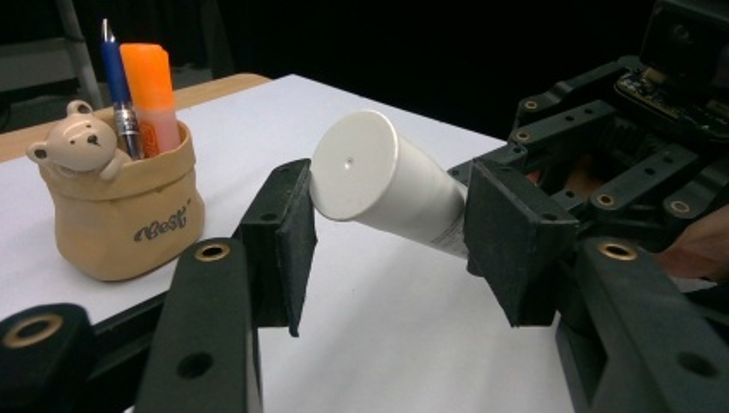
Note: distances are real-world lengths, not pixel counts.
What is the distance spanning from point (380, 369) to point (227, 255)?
157 mm

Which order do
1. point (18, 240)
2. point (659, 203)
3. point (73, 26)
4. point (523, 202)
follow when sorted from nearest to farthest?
point (523, 202) < point (659, 203) < point (18, 240) < point (73, 26)

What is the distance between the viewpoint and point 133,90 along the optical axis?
220mm

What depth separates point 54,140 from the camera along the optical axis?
16.8cm

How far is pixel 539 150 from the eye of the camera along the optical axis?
6.17 inches

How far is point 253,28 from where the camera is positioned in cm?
122.0

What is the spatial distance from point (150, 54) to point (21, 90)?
2.11 meters

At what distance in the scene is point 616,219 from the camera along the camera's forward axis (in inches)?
4.89

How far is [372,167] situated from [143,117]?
7.56 inches

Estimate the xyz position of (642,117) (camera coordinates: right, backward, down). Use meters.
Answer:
(0.114, -0.152, -0.037)

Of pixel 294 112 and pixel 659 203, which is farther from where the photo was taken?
pixel 294 112

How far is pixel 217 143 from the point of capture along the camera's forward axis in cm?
38.5

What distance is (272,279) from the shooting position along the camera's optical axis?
0.08 metres

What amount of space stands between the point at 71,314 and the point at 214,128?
0.39 metres

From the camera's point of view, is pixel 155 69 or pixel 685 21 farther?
pixel 155 69

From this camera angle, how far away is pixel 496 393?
199mm

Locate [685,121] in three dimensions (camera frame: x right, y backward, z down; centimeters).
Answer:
(12.0, -13.9, -3.2)

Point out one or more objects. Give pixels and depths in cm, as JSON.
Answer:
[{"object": "blue pen", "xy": [116, 69], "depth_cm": 22.9}, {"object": "white tube", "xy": [391, 184], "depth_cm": 9.2}]
